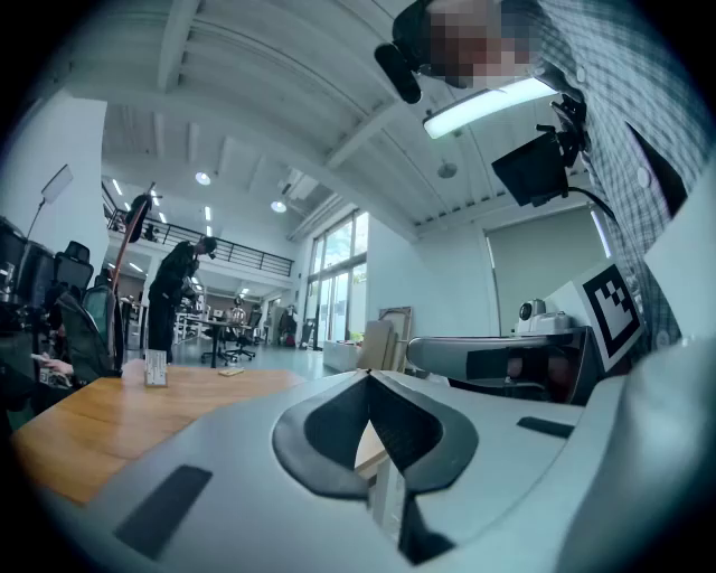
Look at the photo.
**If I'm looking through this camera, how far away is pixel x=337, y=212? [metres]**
4.69

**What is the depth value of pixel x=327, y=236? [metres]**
5.62

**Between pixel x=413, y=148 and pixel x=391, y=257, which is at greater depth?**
pixel x=391, y=257

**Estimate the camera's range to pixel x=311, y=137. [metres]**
1.41

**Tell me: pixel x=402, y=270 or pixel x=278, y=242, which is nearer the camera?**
pixel x=402, y=270

